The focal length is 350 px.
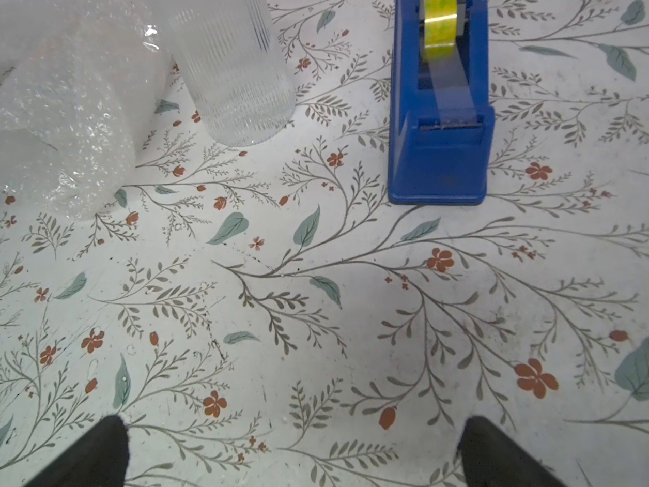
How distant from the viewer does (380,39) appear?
12.87 inches

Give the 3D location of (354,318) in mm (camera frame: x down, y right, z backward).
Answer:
(44, 18, -222)

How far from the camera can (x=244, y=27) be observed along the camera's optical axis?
8.91 inches

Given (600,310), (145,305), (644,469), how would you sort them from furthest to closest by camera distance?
(145,305)
(600,310)
(644,469)

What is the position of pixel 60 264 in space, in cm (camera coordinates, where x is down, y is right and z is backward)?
(1.7, -21.8, -26.8)

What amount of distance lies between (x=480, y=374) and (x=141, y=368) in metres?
0.211

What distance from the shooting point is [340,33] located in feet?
1.109

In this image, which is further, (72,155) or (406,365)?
(72,155)

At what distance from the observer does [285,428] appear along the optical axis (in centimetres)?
19.9

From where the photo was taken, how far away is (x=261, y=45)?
0.240 metres

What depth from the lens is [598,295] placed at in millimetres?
211

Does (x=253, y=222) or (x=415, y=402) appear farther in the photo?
(x=253, y=222)

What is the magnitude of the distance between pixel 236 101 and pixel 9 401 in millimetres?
258

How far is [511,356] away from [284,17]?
1.168 feet

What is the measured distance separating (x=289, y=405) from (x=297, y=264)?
8.4 centimetres

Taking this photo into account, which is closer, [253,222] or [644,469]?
[644,469]

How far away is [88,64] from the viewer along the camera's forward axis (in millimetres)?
240

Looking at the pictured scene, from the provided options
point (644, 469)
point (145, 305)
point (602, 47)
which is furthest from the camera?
point (602, 47)

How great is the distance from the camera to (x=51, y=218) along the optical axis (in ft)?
0.955

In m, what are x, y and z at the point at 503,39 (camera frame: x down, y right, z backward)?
(-0.160, 0.148, -0.304)

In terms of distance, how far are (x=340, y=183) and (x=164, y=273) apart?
0.484ft

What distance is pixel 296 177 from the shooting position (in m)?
0.274

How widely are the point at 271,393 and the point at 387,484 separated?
0.249 ft
